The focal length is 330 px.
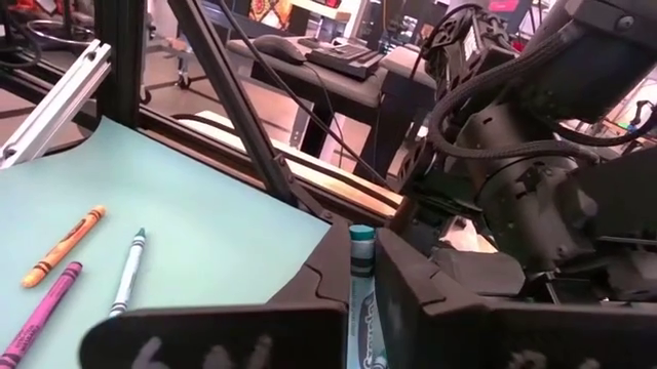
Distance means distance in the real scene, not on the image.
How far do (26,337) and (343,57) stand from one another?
0.752 m

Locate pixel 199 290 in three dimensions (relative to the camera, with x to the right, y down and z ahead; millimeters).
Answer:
(-100, 78, 247)

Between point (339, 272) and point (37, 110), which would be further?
point (37, 110)

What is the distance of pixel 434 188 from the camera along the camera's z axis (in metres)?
0.294

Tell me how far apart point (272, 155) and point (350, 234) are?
0.251 metres

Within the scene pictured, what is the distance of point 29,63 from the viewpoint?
0.431 m

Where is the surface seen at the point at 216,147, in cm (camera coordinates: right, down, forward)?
(-14.1, -4.7, 39.8)

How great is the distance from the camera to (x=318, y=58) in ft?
2.540

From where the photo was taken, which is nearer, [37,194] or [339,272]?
[339,272]

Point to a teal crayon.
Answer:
(361,292)

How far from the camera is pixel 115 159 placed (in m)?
0.342

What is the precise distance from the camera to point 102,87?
13.83 inches

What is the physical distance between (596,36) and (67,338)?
325 mm

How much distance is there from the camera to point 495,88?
0.662ft

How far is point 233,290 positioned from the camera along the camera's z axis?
0.256 m

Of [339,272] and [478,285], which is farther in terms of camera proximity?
[478,285]

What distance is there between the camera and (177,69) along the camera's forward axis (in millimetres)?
2486
